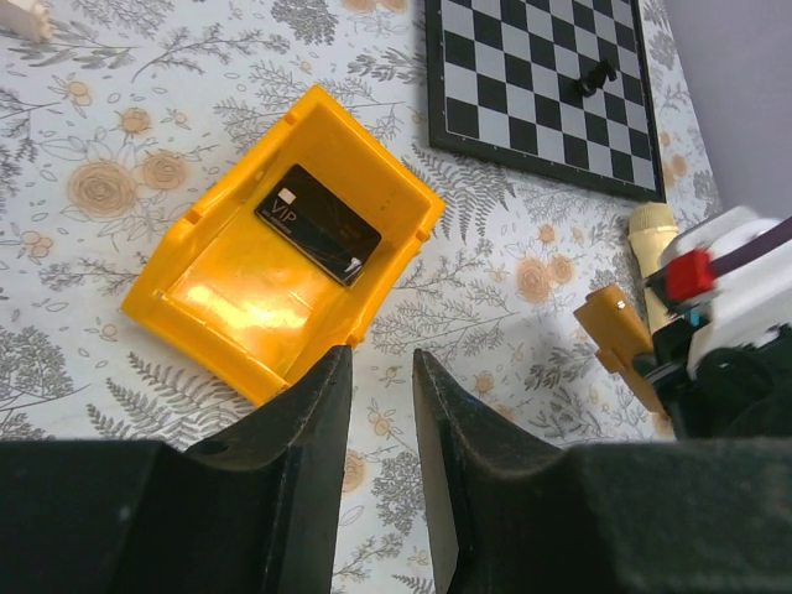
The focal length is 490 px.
If you measured the black credit card with a tape, what would you get along its longest side? Measure in cm.
8.8 cm
Could you estimate how far the yellow bin located at (235, 297) is from the camera? Measure in cm.
34.0 cm
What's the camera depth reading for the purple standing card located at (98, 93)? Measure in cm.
This photo doesn't show any purple standing card.
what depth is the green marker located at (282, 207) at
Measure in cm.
No green marker in view, so I can't say.
